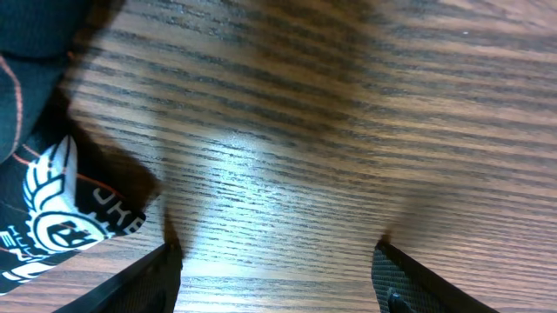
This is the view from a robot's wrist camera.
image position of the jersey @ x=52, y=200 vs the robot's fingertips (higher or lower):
higher
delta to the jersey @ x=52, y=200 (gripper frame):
5.2 cm left, 3.4 cm up, 1.7 cm back
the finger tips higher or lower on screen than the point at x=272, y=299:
higher
